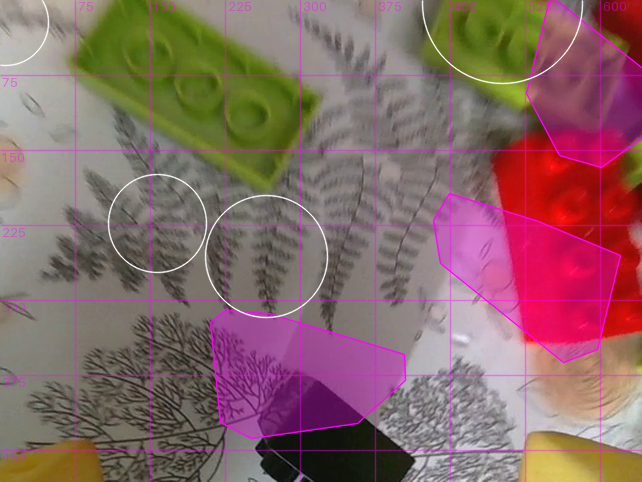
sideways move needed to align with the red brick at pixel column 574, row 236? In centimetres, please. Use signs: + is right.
8
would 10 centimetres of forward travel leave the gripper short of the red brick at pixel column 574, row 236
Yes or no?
no
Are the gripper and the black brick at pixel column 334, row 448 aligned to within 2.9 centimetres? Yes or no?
yes
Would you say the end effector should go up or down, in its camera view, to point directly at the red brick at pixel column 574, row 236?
up
